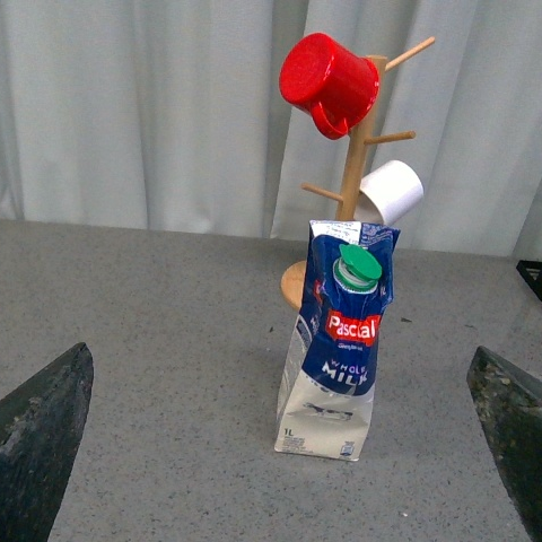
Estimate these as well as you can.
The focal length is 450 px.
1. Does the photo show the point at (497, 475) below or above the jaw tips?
below
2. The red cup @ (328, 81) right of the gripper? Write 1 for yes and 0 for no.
1
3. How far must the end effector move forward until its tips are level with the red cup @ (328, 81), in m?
0.351m
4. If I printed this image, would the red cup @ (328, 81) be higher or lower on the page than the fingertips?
higher
